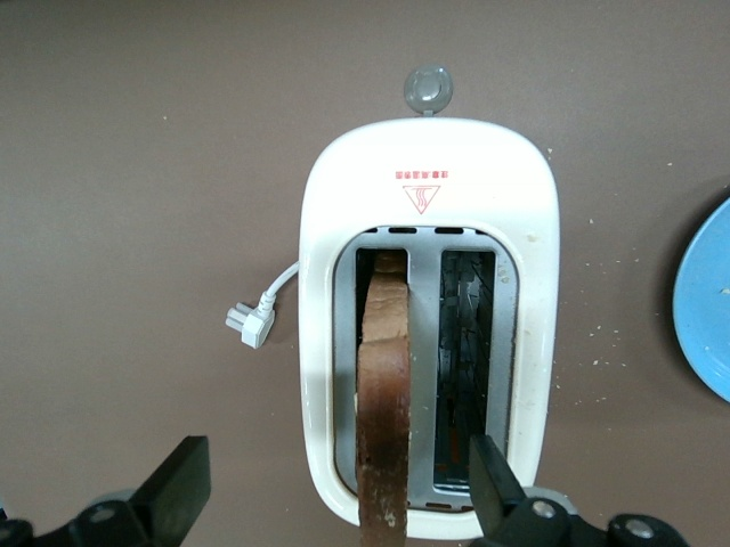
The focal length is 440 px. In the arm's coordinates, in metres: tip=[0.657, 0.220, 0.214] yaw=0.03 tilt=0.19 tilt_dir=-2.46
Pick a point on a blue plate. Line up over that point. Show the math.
Blue plate: pixel (703, 278)
Going straight down, the gripper lands at: (396, 298)
Error right in the picture ≈ 0.234 m
Error up in the picture ≈ 0.023 m
Picture right, in the arm's axes = (cos(yaw), sin(yaw)) = (cos(0.03), sin(0.03)) = (1.000, 0.030)
Picture up, in the arm's axes = (-sin(yaw), cos(yaw)) = (-0.030, 1.000)
Move = error right × picture right + error up × picture up = 0.234 × (1.000, 0.030) + 0.023 × (-0.030, 1.000) = (0.233, 0.030) m
Goal = tip + move = (0.657, 0.220) + (0.233, 0.030) = (0.890, 0.250) m
Distance to move = √(0.233² + 0.030²) = 0.235 m
Lined up before moving (within 0.02 m)? 0.235 ≥ 0.02, so no
